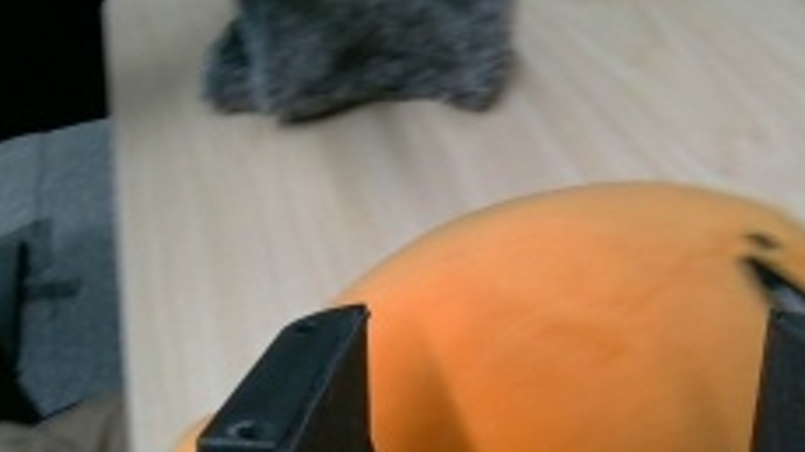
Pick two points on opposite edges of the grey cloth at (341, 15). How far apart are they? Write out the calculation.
Real size ≈ 13.3 cm
Edges: (231, 24), (510, 2)
Apparent size = √((510 - 231)² + (24 - 2)²) = 280 px
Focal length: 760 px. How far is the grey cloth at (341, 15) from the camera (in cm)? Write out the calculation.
Distance = focal length · real size / apparent size = 760 · 13.3 / 280 = 36.1 cm
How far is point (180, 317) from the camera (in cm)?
29.6
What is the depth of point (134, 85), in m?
0.404
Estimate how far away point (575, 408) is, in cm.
9.7
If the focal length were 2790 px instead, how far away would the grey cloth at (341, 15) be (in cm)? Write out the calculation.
Distance = focal length · real size / apparent size = 2790 · 13.3 / 280 = 132.5 cm
